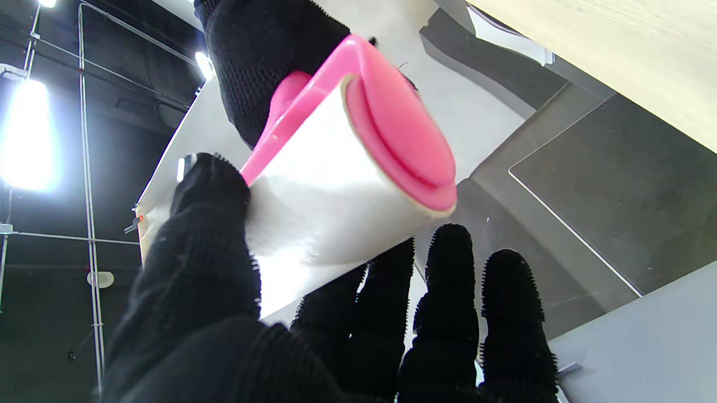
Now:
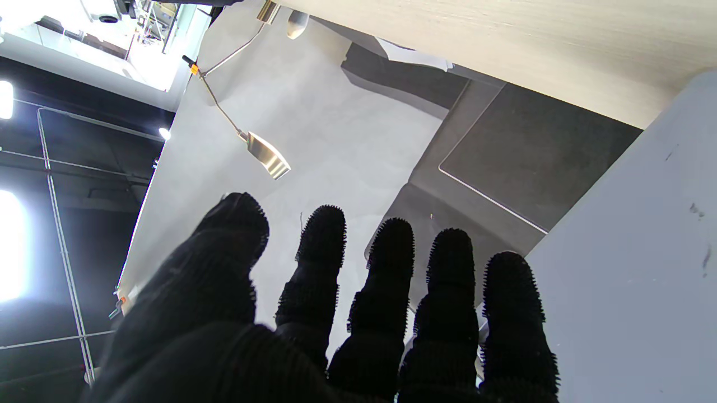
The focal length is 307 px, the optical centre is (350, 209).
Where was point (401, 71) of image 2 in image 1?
[489, 54]
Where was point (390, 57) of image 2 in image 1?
[478, 34]
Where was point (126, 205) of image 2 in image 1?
[151, 123]
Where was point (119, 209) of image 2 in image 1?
[143, 125]
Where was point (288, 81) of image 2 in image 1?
[357, 35]
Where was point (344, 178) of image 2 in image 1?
hidden
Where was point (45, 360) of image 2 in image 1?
[54, 254]
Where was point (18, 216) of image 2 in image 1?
[47, 110]
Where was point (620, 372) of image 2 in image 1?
out of view
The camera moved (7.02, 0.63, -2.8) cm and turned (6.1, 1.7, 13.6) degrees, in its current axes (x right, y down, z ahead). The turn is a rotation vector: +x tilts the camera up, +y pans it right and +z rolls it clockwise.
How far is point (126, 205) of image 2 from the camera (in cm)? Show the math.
Match in image 1: (151, 123)
Lens distortion: small
Without the rotation = (151, 123) rotated by (-6.1, -1.7, -13.6) degrees = (130, 206)
Disparity in x = 130 - 126 = 4 px, too small to triangulate
Depth: about 378.9 cm
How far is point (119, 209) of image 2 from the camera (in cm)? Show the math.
Match in image 1: (143, 125)
Lens distortion: small
Without the rotation = (143, 125) rotated by (-6.1, -1.7, -13.6) degrees = (122, 209)
Disparity in x = 122 - 119 = 3 px, too small to triangulate
Depth: about 367.1 cm
